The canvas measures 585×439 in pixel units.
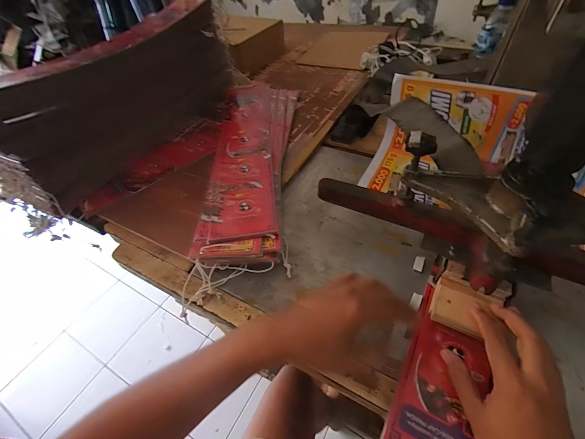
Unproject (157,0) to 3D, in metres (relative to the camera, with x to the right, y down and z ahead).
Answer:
(-0.833, -1.352, 1.782)

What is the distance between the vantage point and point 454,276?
1.266 ft

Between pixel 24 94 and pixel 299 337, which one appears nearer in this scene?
pixel 299 337

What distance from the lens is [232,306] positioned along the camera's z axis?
0.41 metres

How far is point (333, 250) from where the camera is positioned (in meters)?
0.46

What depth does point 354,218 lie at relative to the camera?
0.51 meters

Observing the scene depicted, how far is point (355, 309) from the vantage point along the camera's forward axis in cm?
29.2

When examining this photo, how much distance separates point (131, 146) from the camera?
611 mm

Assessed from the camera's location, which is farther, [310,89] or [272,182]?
[310,89]

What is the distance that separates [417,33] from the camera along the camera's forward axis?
1457 mm

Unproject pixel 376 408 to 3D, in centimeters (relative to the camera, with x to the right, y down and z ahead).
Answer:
(9.5, 21.2, 32.5)

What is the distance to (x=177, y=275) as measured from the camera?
458 mm

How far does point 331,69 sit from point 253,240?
0.73 metres

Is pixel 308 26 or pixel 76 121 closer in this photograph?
pixel 76 121

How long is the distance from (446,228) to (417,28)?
1.49 meters

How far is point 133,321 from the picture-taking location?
1628 millimetres

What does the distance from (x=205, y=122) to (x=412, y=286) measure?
0.63 metres

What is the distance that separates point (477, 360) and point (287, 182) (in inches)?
15.86

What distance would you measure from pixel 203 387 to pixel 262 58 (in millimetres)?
1008

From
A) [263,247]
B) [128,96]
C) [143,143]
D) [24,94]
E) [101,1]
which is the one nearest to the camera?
[263,247]

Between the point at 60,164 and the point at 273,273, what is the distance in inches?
17.32

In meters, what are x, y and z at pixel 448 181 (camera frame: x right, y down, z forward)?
(0.187, -0.046, 0.346)

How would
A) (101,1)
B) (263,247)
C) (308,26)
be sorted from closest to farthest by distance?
1. (263,247)
2. (308,26)
3. (101,1)
